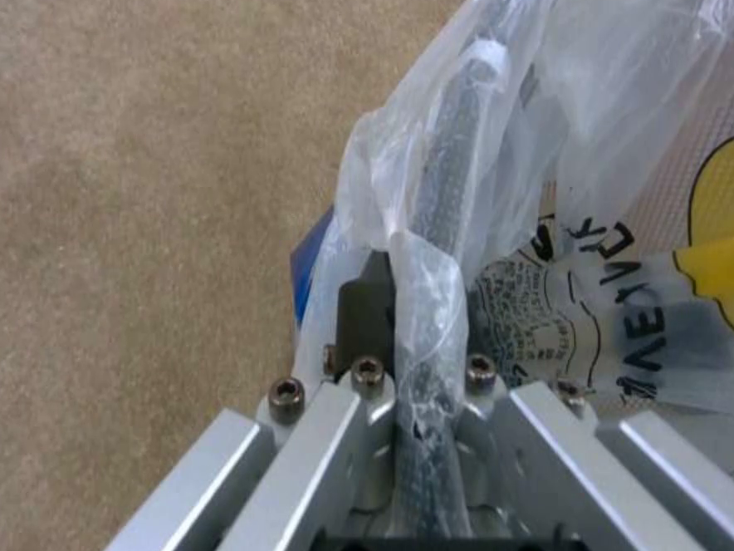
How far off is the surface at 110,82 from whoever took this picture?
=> Approximately 411 millimetres.
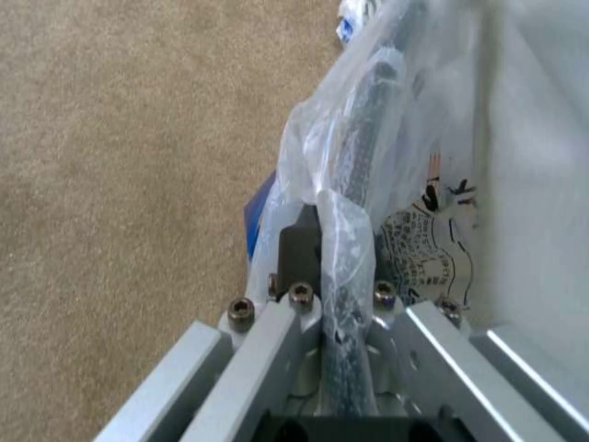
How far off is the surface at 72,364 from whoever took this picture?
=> Approximately 312 millimetres.
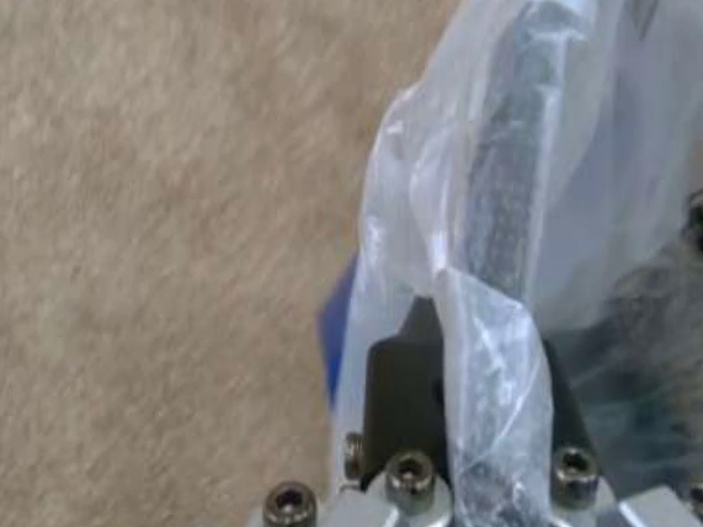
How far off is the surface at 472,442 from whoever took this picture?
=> Approximately 97 millimetres.
